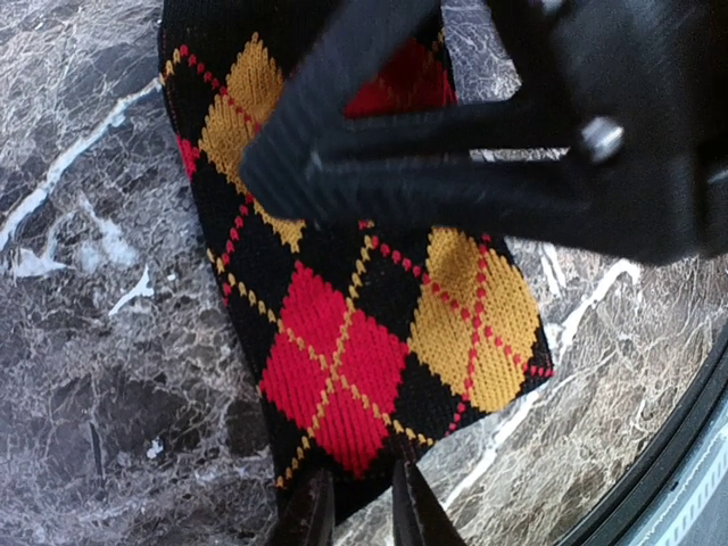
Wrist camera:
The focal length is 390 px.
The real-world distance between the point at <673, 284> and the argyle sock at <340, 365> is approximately 18.8 cm.
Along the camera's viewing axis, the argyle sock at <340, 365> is 10.1 cm out.
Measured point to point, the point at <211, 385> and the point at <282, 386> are 2.2 cm apart.
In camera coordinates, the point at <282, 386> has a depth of 10.0 cm.
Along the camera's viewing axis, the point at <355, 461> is 9.8 cm out.
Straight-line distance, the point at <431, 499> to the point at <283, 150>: 7.5 cm.
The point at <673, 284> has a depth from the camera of 16.3 cm.
